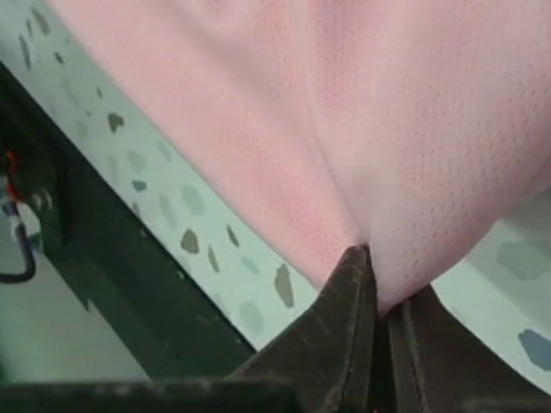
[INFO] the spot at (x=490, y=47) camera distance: 0.117 metres
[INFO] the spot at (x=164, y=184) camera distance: 0.347 metres
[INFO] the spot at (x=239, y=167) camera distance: 0.172 metres
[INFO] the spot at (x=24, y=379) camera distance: 0.778 metres
